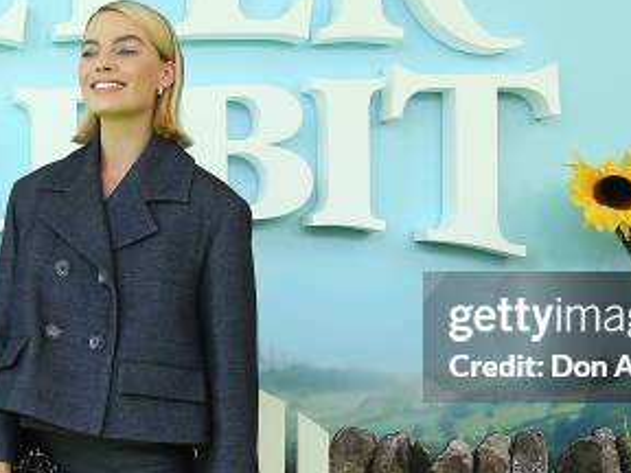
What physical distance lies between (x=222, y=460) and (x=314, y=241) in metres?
1.03

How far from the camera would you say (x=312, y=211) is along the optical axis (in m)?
3.02

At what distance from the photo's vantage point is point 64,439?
6.95 ft

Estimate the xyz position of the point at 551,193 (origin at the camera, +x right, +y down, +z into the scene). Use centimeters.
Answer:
(61, -11, 308)

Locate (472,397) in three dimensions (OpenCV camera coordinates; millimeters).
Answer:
(405, 416, 3108)

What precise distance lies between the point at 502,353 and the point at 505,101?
65 centimetres

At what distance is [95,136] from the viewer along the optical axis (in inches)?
86.3

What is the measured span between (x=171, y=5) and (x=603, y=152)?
3.83 feet

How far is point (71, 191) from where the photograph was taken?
211cm

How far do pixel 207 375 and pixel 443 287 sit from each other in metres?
1.09

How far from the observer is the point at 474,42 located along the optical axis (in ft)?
9.86

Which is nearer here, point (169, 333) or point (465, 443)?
point (169, 333)

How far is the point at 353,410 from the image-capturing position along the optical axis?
3.08m

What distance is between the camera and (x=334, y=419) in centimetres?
308

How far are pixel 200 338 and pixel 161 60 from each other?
1.67ft

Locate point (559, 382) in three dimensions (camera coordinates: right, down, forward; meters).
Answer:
(0.63, 0.38, 3.11)

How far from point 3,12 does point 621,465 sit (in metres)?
1.98

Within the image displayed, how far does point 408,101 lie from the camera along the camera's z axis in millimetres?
3036

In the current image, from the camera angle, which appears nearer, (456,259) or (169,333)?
(169,333)

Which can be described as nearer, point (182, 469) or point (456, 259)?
point (182, 469)

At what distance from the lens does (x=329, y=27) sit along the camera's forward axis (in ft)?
9.79
